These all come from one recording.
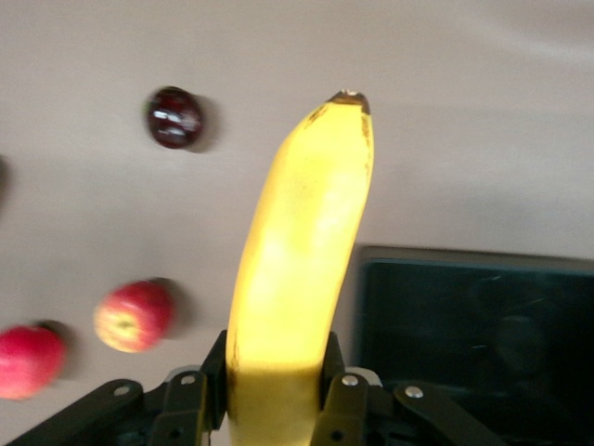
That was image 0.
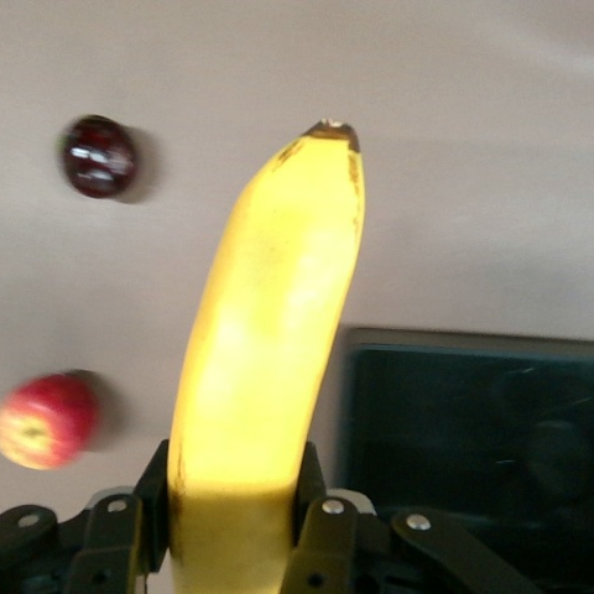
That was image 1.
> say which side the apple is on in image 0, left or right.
Left
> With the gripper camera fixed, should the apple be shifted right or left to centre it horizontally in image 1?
Right
